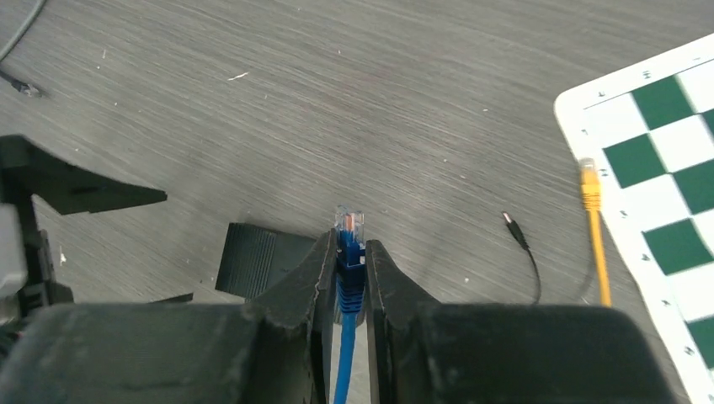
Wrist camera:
Input: farther from camera: point (x=613, y=254) or point (x=253, y=61)?
Output: point (x=253, y=61)
Input: Say the depth of point (x=39, y=205). (in inches) Round it. Number only.
Output: 17
Input: Could you check if point (x=608, y=237) is closer to the camera than 20 inches?
Output: Yep.
